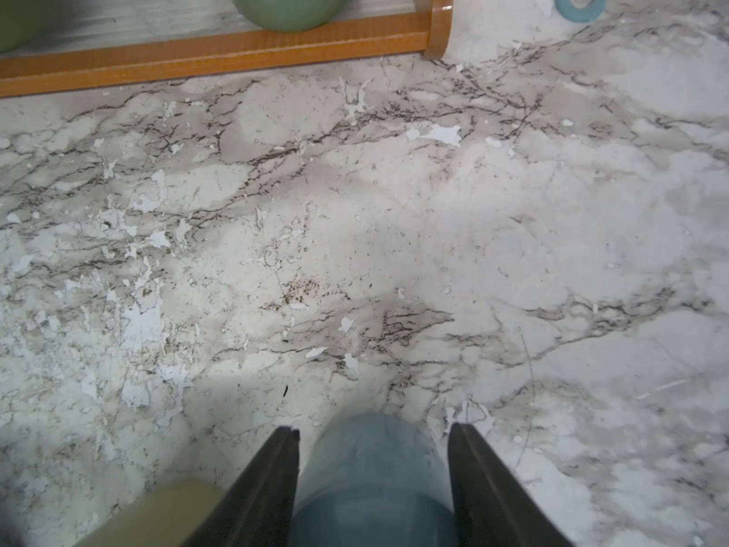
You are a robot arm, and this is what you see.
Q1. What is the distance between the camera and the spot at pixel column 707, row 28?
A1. 187 millimeters

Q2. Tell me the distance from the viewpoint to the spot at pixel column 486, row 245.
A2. 174 millimeters

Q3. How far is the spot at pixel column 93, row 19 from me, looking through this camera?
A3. 196 millimeters

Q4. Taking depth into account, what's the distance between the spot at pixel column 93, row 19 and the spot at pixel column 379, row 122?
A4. 196 millimeters

